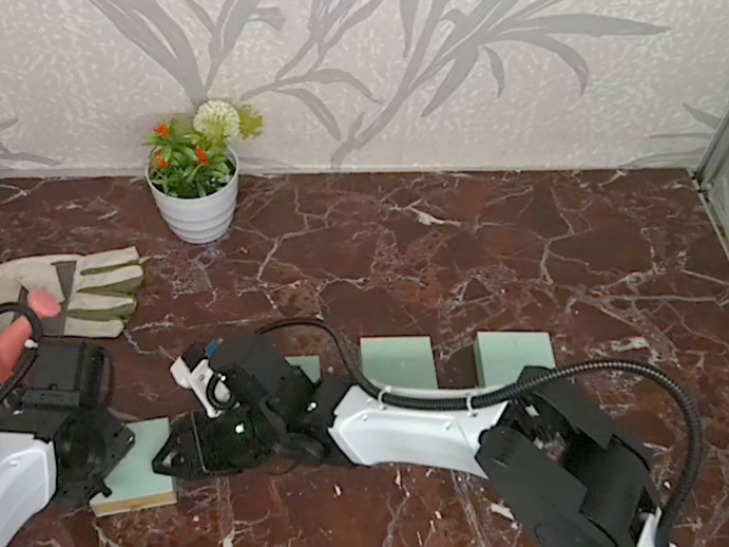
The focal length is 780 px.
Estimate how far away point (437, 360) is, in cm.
101.7
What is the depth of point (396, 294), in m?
1.093
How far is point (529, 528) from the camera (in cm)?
56.3
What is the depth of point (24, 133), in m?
1.215
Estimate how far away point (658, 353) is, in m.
1.028
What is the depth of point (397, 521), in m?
0.886
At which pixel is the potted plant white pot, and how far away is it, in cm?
(193, 166), 102.4 cm
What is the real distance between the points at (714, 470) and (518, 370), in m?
0.253
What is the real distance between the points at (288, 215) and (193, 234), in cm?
15.4
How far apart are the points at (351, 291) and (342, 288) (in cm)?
1.4
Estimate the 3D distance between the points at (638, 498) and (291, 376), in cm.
32.8
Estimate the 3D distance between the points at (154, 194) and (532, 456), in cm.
68.5
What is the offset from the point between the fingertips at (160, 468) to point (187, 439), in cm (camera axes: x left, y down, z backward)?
-4.1, -5.0, 7.2
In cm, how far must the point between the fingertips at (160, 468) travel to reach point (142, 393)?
13.9
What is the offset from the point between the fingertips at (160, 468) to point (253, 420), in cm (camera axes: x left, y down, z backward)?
-11.1, -7.4, 8.8
